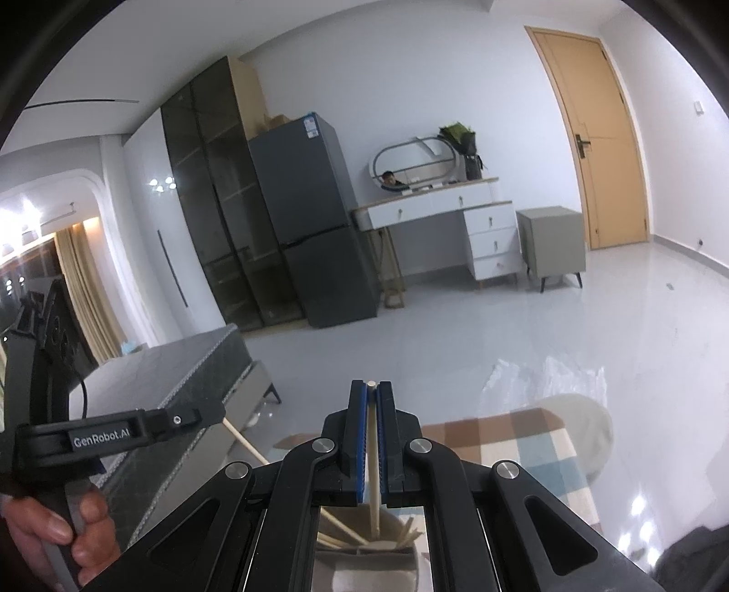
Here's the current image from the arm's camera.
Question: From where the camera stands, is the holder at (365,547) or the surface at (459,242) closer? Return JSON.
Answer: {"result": "holder at (365,547)"}

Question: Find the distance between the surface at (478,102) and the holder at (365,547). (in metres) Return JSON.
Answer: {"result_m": 2.41}

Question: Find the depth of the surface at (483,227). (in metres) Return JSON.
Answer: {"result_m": 1.58}

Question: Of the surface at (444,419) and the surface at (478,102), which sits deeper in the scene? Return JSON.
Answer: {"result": "surface at (478,102)"}

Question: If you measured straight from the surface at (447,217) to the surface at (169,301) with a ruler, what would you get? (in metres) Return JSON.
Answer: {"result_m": 2.60}

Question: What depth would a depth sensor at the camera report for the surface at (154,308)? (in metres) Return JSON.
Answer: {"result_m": 2.05}

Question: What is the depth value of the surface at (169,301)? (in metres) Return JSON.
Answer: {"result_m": 2.17}

